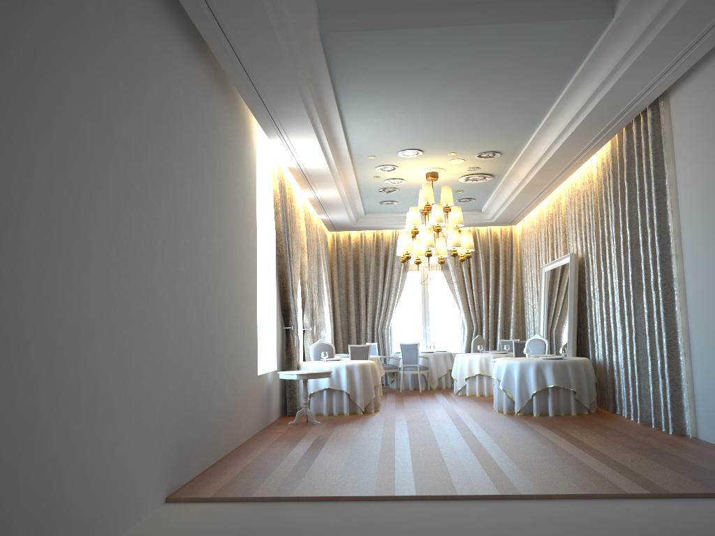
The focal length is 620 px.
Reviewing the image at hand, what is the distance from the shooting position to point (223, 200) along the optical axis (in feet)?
23.1

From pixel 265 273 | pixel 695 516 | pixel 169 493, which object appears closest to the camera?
pixel 695 516

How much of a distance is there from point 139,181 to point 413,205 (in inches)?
410

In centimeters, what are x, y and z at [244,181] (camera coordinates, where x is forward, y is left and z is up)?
(808, 148, 113)

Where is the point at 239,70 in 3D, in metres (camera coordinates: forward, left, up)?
(6.45, 1.23, 2.05)

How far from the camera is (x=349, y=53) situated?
6.70 meters

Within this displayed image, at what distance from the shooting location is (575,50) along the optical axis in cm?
676

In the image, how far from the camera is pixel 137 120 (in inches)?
185

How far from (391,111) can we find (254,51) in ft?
9.31

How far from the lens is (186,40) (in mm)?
5939

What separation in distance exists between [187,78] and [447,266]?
449 inches

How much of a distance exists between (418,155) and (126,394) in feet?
23.7

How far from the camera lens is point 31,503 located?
10.5 feet

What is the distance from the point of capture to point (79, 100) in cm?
384

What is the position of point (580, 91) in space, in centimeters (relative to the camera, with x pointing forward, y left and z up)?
(775, -279, 221)

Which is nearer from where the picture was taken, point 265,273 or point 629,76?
point 629,76

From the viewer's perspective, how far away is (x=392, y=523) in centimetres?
434

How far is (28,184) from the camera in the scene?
328cm

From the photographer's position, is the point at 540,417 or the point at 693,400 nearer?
the point at 693,400

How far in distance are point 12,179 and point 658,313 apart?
7.41 meters

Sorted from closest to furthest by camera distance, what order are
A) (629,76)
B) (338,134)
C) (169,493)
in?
(169,493)
(629,76)
(338,134)

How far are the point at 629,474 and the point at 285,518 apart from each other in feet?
10.1

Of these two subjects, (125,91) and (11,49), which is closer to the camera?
(11,49)
